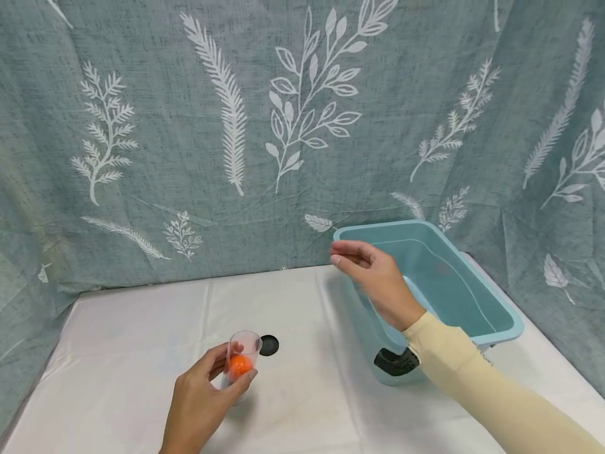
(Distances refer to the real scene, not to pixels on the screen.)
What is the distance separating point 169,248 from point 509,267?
765mm

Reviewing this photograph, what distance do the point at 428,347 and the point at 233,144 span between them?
44.8 cm

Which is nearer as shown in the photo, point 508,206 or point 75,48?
point 75,48

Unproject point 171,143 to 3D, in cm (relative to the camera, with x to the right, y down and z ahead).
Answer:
(-22.2, -15.7, 52.4)

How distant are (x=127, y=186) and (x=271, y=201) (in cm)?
26.7

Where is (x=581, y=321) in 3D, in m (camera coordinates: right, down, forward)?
(0.524, 0.196, 0.589)

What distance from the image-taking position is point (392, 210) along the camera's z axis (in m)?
0.739

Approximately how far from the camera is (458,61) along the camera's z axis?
0.529m

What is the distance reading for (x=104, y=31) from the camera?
16.20 inches

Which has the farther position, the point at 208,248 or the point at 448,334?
the point at 208,248

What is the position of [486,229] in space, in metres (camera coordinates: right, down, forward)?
(0.464, 0.006, 0.788)

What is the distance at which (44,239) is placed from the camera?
602 mm

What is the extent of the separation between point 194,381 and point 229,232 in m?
0.344

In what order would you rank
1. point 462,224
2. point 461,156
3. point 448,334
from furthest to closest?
1. point 462,224
2. point 461,156
3. point 448,334

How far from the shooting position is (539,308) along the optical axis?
659 mm

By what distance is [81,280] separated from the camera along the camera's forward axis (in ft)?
2.231

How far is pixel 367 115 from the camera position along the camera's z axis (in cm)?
56.5

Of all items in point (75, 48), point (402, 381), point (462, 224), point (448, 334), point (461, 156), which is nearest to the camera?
point (448, 334)

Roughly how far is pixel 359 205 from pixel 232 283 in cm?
37.1

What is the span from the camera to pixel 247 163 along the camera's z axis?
57.2cm

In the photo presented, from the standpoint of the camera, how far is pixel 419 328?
38.4 centimetres

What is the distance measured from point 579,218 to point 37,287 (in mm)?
961
